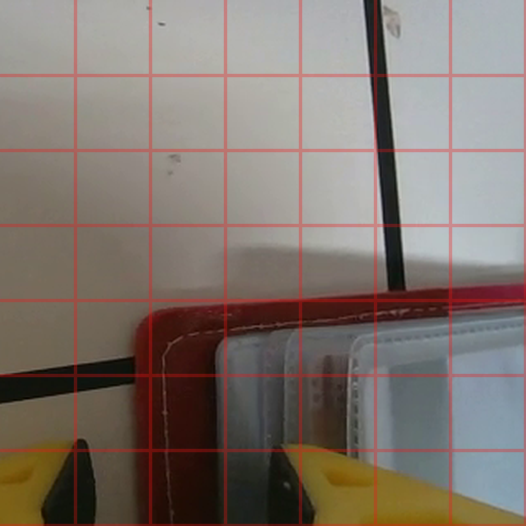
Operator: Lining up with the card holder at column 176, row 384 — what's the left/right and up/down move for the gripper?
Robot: left 0.0 inches and up 0.4 inches
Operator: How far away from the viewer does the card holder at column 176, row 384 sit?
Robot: 3.8 inches
